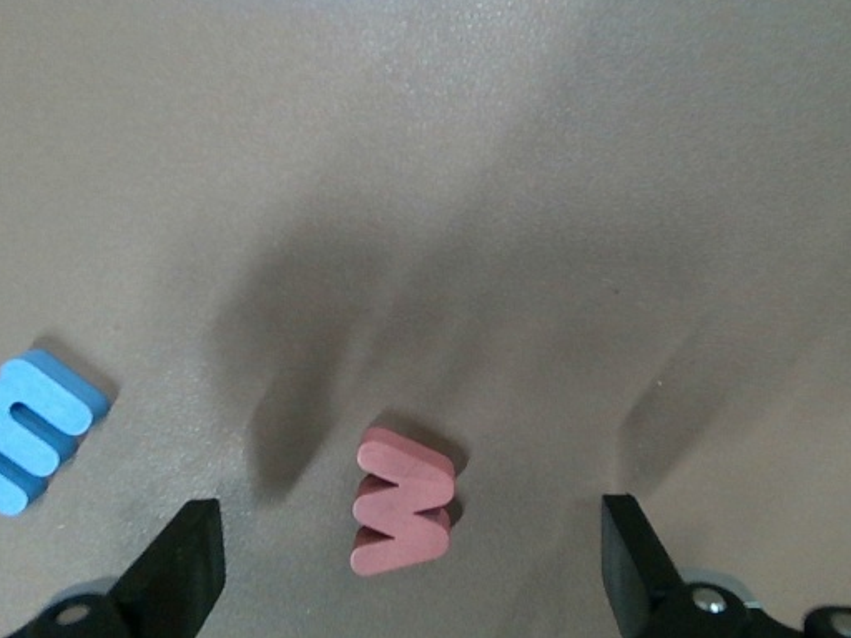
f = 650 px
For this image, determine the depth of the red zigzag letter.

Approximately 15.5 centimetres.

What lateral and vertical jog brings the TCP onto the line toward the red zigzag letter?

0.2 centimetres left, then 0.5 centimetres up.

